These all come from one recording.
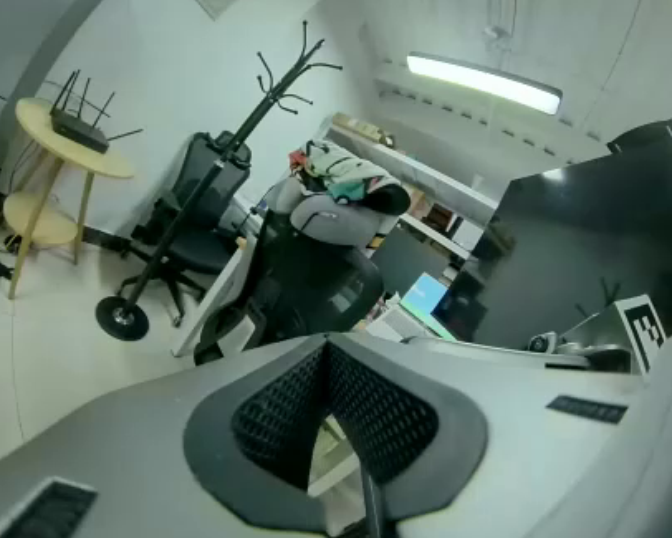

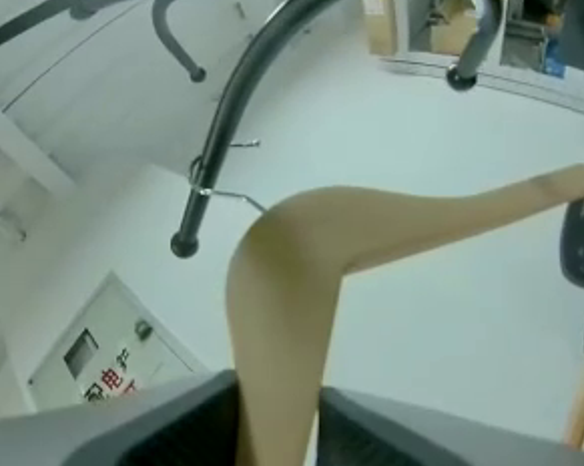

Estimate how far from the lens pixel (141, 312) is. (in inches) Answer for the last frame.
29.8
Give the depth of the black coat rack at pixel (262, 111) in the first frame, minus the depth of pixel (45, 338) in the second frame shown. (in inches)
5.1
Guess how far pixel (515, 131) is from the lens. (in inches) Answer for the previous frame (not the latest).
79.7
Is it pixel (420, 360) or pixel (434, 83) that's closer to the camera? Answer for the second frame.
pixel (420, 360)
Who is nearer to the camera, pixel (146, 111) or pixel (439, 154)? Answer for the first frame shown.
pixel (146, 111)
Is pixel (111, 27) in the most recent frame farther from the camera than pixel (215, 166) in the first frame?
Yes.
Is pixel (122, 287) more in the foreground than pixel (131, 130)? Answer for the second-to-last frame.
No.
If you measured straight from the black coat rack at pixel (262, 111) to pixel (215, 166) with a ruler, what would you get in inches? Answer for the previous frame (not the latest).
12.9
